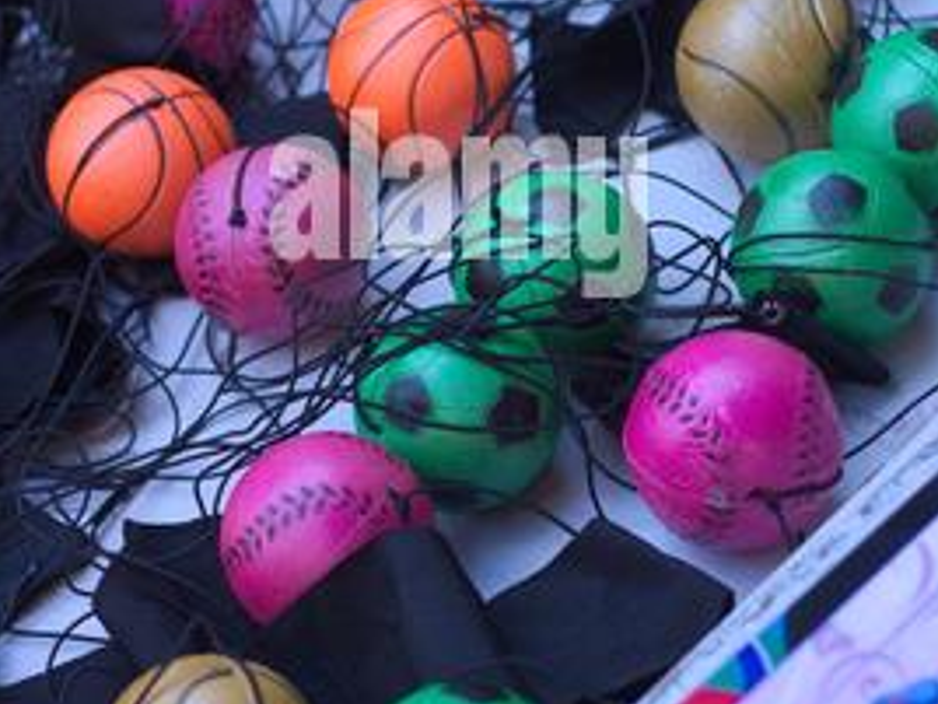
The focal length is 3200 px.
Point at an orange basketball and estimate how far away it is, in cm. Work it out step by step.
Pixel: (131, 155)
Opposite edges: (78, 232), (187, 78)
Apparent size = sqrt((187 - 78)^2 + (232 - 78)^2) = 189 px
Actual size ≈ 5.9 cm
Depth = focal length * actual size / apparent size = 3200 * 5.9 / 189 = 99.9 cm
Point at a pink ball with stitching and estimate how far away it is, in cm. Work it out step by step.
Pixel: (736, 443)
Opposite edges: (670, 355), (806, 534)
Apparent size = sqrt((806 - 670)^2 + (534 - 355)^2) = 225 px
Actual size ≈ 6.2 cm
Depth = focal length * actual size / apparent size = 3200 * 6.2 / 225 = 88.2 cm
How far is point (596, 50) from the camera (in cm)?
105.7
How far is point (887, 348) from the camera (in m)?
0.957
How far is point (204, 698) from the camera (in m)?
0.841
